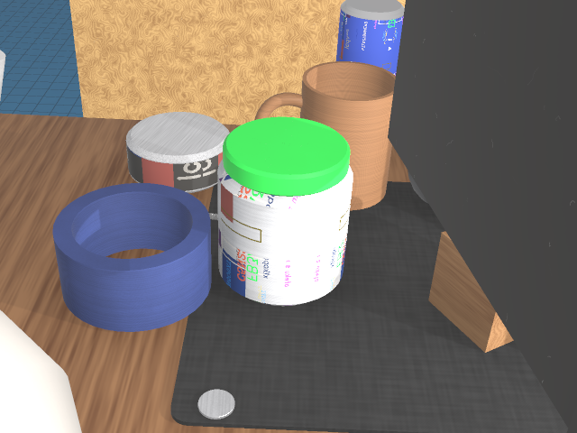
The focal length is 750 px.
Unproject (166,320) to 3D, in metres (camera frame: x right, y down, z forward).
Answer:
(-0.076, 0.065, 0.469)

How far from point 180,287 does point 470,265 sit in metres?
0.189

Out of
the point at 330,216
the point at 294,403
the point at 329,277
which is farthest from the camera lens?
the point at 329,277

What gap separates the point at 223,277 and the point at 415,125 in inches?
6.72

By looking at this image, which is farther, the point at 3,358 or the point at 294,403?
the point at 294,403

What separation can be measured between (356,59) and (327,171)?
197 millimetres

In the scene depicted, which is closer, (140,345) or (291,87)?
(140,345)

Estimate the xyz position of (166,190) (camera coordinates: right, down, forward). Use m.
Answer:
(-0.084, -0.018, 0.513)

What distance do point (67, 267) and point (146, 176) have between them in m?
0.154

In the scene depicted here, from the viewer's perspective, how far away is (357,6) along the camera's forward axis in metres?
0.598

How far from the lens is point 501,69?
0.307 m

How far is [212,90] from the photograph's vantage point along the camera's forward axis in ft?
3.417

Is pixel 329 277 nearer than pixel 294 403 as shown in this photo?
No

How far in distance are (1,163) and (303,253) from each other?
31.1cm

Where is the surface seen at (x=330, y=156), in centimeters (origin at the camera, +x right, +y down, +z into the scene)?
(2.5, -3.6, 45.6)

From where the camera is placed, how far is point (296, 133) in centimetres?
48.0

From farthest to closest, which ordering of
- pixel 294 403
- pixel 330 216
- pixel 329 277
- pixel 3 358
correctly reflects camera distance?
pixel 329 277 → pixel 330 216 → pixel 294 403 → pixel 3 358

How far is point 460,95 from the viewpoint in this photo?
0.349 m

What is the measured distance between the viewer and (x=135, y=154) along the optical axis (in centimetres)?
59.0

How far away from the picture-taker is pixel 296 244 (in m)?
0.458

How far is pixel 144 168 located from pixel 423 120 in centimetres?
26.6

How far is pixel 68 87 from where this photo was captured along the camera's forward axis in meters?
2.364

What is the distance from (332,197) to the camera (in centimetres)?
45.2
